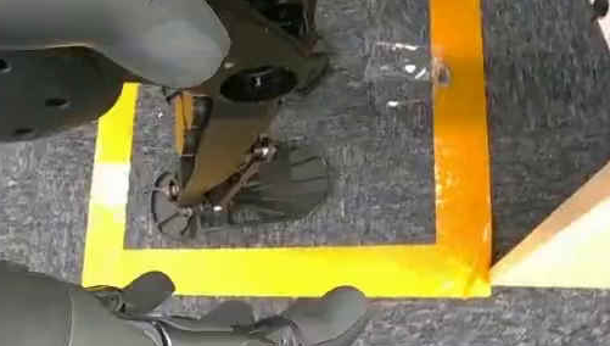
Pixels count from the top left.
how far away is point (404, 213) from the camera in this shot

63.8 cm

I'd like the distance from the camera to the yellow floor marking located at (458, 101).

66.3 cm

How far off is point (380, 254) from whoever took this picture?

63.1 cm

How far is point (585, 257) from where the picture was taken?

41.1 cm

